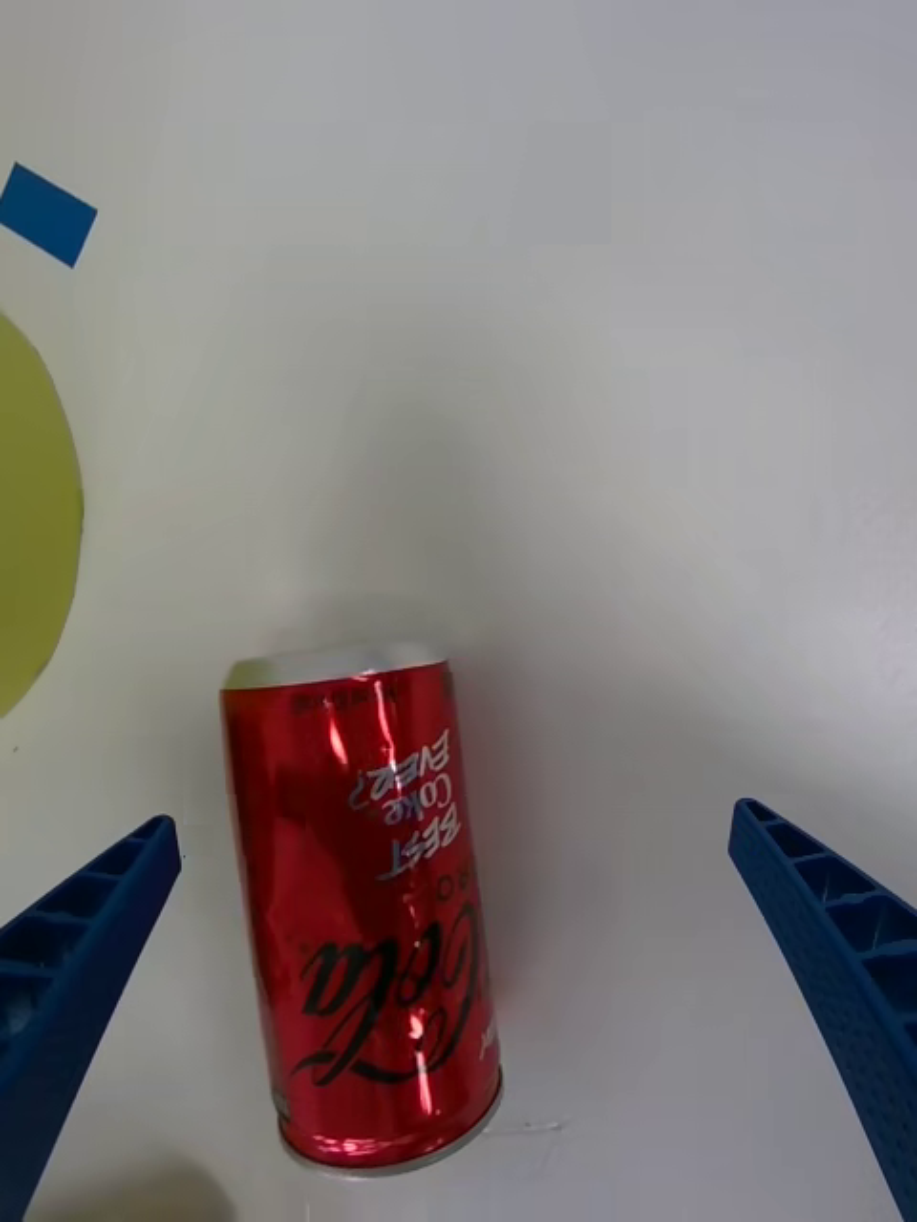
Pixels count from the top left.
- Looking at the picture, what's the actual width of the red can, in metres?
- A grasp on the red can requires a jaw opening of about 0.048 m.
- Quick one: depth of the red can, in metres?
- Measured from the camera, the red can is 0.147 m away.
